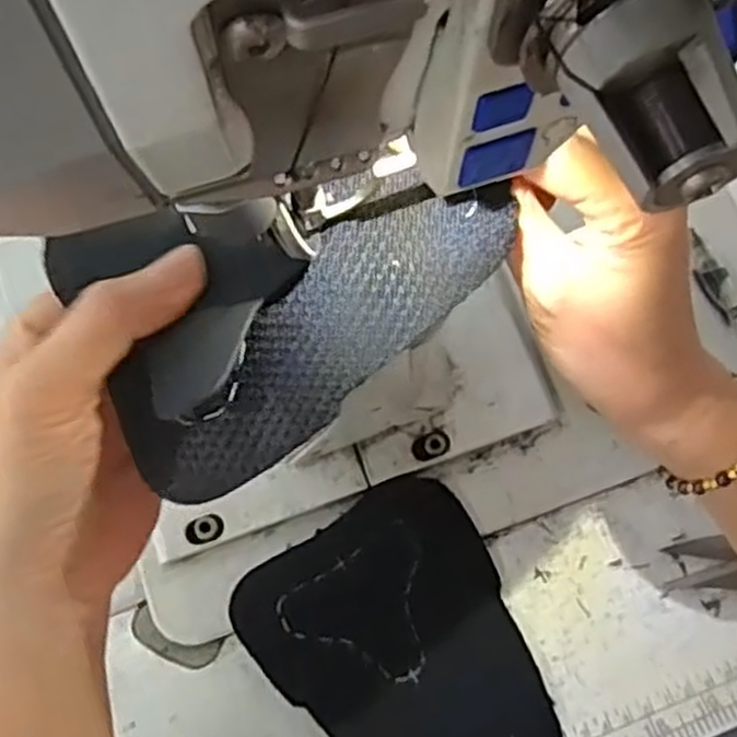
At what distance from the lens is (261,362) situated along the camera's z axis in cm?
24.1

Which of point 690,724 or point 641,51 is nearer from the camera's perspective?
point 641,51

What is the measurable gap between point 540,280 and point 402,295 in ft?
0.148

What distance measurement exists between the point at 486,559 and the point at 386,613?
54 millimetres

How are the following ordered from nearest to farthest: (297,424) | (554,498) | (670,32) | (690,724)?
(670,32)
(297,424)
(690,724)
(554,498)

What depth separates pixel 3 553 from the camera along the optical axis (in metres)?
0.238

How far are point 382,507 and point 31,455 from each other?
0.618 feet

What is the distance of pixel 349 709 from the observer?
36.0cm

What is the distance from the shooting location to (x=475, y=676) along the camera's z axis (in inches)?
14.46

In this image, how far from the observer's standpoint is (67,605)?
10.18 inches

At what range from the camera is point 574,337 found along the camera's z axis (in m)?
0.258

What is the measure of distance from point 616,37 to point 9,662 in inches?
9.21

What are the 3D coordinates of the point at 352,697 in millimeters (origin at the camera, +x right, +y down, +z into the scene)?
(-7, 141, 362)

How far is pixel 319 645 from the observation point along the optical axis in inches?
14.56

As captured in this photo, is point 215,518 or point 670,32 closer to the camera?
point 670,32

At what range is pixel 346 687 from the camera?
1.193 ft

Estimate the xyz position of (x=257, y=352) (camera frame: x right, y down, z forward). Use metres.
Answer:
(-0.032, -0.005, 0.242)

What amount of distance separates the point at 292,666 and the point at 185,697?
51mm

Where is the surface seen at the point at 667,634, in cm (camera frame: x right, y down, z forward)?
(13.6, 12.1, 37.6)

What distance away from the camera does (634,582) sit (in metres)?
0.386

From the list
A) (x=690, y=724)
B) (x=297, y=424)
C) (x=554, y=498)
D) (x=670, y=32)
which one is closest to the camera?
(x=670, y=32)

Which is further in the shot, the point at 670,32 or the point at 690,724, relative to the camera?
the point at 690,724

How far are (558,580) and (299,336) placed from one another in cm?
21.4
